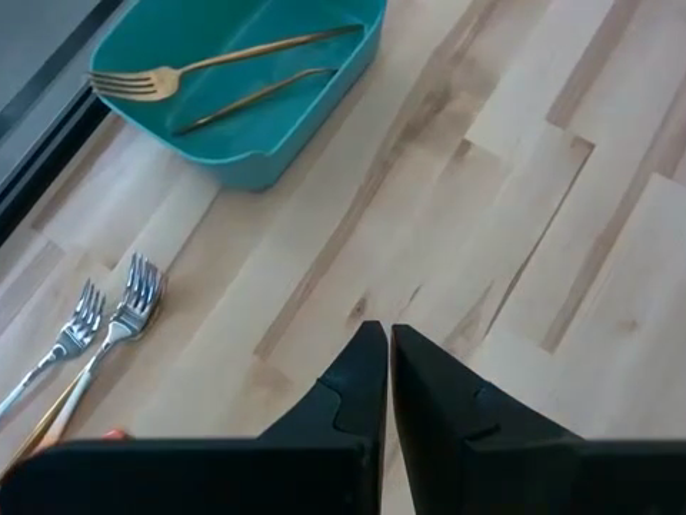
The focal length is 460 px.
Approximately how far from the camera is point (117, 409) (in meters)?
0.333

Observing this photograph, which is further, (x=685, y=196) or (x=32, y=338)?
(x=32, y=338)

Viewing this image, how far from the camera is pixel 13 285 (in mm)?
369

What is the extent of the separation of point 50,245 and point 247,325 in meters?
0.182

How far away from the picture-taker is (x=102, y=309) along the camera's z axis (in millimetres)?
353

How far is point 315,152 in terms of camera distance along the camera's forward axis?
370 millimetres

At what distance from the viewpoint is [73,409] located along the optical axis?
1.099 feet

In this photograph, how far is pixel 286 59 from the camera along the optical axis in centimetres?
39.1

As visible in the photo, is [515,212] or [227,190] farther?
[227,190]

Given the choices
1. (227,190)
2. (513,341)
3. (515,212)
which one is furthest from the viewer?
(227,190)

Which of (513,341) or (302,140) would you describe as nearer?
(513,341)

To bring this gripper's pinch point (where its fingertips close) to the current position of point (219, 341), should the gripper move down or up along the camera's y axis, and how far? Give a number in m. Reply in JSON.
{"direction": "down", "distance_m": 0.041}

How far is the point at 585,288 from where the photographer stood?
318 millimetres

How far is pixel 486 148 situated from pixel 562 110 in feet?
0.216

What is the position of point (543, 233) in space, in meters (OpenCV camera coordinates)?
(0.144, -0.017, 0.332)

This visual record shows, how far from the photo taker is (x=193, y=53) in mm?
381

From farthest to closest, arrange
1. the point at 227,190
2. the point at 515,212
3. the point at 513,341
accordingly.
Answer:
the point at 227,190
the point at 515,212
the point at 513,341

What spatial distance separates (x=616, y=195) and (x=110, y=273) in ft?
1.267

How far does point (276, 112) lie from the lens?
14.98 inches

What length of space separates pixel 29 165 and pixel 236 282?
0.204 m

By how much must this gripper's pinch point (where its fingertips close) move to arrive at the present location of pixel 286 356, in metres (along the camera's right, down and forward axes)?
(-0.051, 0.051, 0.220)

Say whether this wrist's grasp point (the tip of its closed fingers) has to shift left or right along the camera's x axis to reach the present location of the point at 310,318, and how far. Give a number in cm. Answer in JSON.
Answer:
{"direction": "left", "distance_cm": 3.4}

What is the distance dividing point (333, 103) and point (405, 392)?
1.000ft

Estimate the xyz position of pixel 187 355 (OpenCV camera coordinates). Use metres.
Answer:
(-0.113, 0.072, 0.338)

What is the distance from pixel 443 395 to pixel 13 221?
426mm

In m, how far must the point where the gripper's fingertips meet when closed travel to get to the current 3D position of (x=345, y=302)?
0.226

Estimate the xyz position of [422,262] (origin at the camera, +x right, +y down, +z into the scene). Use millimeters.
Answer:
(57, 4, 336)
